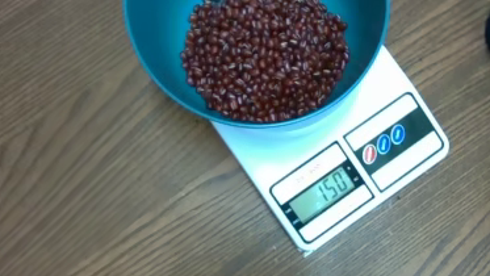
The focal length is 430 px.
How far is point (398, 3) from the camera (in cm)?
38.1
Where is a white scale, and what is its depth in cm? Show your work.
Pixel: (329, 166)
Endpoints: (259, 190), (412, 85)
Apparent size = √((412 - 259)² + (190 - 85)²) = 186 px
Real size ≈ 15.2 cm
Distance = focal length · real size / apparent size = 430 · 15.2 / 186 = 35.1 cm
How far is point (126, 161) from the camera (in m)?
0.359
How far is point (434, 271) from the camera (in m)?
0.361
